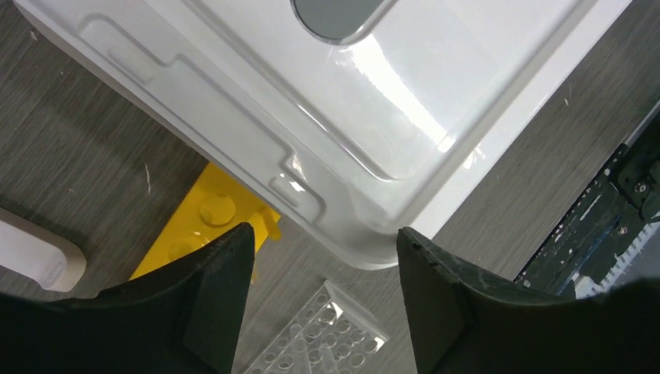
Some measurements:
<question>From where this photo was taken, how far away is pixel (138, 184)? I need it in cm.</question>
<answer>Approximately 27.1 cm.</answer>
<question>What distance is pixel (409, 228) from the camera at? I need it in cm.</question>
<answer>Approximately 13.4 cm.</answer>
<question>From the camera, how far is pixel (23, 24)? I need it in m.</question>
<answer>Approximately 0.233 m.</answer>
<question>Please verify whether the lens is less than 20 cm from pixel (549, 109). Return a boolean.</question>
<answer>False</answer>
